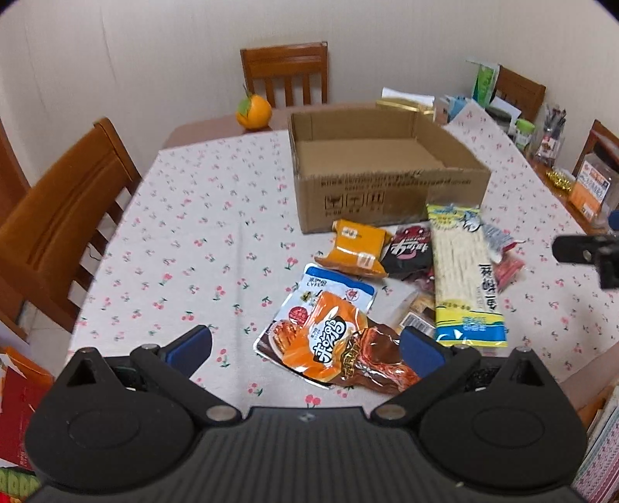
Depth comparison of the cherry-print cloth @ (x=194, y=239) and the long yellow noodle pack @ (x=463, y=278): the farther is the cherry-print cloth.
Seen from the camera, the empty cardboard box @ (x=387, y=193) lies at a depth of 31.3 cm.
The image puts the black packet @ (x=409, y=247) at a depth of 29.4 cm.
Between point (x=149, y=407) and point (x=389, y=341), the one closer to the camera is point (x=149, y=407).
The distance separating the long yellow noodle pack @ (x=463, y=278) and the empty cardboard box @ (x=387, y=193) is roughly 12.9 cm.
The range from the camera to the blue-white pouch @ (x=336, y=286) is 27.8 cm.
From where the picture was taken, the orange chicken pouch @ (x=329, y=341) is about 24.0 cm away.
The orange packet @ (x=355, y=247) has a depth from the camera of 28.7 cm.
